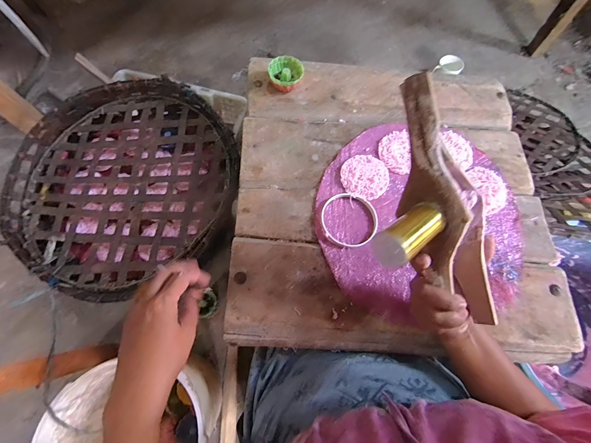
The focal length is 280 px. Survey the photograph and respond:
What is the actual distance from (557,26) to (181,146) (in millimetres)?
1268

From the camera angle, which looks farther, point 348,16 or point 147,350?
point 348,16

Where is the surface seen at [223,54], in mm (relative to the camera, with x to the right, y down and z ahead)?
(-261, -606, 1015)

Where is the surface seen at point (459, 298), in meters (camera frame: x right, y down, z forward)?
(0.176, 0.083, 0.302)

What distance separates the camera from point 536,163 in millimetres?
766

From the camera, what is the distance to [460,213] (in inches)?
10.35

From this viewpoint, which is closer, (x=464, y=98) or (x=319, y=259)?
(x=319, y=259)

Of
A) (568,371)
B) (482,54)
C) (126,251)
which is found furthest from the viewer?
(482,54)

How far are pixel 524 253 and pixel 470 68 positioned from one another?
3.003 feet

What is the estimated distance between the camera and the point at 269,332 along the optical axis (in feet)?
1.30

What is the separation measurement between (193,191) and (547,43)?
1.31 meters

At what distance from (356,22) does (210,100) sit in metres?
0.77

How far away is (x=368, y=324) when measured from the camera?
1.315 ft

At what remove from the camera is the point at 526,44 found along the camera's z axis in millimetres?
1043

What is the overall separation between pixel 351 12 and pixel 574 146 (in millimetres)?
913

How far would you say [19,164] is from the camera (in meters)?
0.56

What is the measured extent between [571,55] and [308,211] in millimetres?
1319

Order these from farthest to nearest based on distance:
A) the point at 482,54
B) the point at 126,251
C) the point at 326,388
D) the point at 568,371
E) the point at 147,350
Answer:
1. the point at 482,54
2. the point at 568,371
3. the point at 126,251
4. the point at 326,388
5. the point at 147,350

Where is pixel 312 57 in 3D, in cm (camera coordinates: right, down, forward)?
(5.9, -58.9, 100.7)

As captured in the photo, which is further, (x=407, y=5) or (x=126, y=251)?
(x=407, y=5)

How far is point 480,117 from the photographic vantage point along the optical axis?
534mm

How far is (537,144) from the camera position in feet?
2.62

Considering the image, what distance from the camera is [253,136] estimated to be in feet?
1.62
